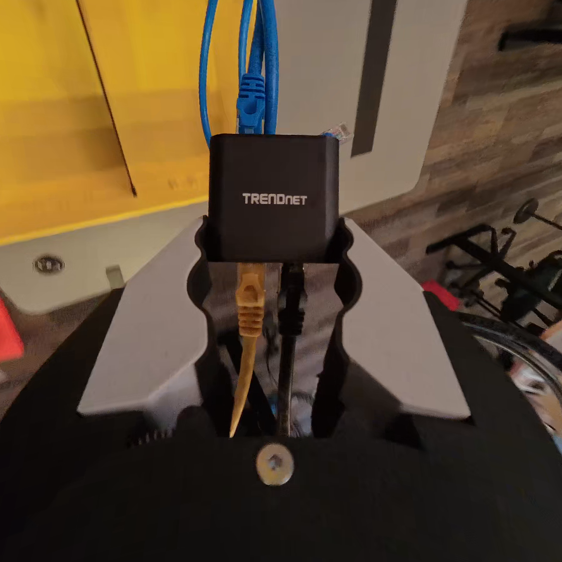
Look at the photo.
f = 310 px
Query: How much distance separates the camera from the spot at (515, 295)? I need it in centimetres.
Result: The camera is 223.9 cm from the spot at (515, 295).
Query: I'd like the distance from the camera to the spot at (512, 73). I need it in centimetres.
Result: 155.7 cm or so.
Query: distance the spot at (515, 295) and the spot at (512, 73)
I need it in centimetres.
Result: approx 142.5 cm
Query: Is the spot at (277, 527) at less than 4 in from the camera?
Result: Yes.
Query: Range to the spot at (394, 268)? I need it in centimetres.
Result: About 10.1 cm from the camera.
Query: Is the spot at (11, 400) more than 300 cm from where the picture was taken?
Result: No.
